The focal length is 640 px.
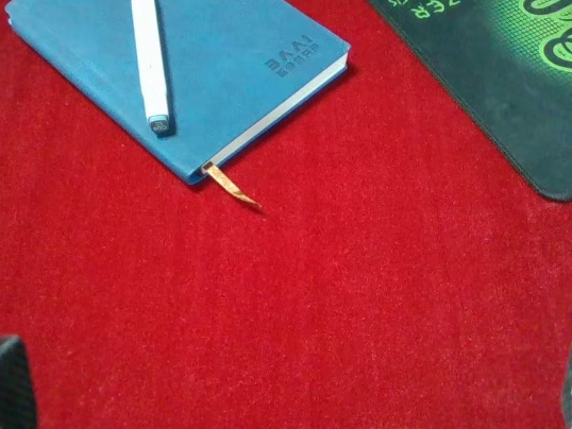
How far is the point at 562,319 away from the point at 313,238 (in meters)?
0.147

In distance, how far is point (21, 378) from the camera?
4.12 inches

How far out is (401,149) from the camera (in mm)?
429

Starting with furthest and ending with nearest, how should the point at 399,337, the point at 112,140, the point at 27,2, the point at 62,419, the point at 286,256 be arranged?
the point at 27,2 > the point at 112,140 > the point at 286,256 > the point at 399,337 > the point at 62,419

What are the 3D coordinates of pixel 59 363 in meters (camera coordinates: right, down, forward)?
(-0.037, 0.024, 0.105)

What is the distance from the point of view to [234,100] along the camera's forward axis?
428mm

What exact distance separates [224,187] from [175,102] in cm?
7.2

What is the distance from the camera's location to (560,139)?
0.433 m

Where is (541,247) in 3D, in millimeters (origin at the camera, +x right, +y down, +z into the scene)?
(153, 20, 393)

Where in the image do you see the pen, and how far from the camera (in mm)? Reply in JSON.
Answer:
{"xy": [149, 49], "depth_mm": 440}

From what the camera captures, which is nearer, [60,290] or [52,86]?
[60,290]

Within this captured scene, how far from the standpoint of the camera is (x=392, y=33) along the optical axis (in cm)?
48.7

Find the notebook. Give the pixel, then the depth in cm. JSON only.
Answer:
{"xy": [214, 43], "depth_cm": 45.6}

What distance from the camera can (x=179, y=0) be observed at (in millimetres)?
479

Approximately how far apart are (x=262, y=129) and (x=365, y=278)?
0.404ft

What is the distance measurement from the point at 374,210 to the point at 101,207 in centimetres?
16.9

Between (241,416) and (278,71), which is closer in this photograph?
(241,416)

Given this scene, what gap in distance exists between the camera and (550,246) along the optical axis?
1.290ft

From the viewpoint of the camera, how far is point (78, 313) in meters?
0.358
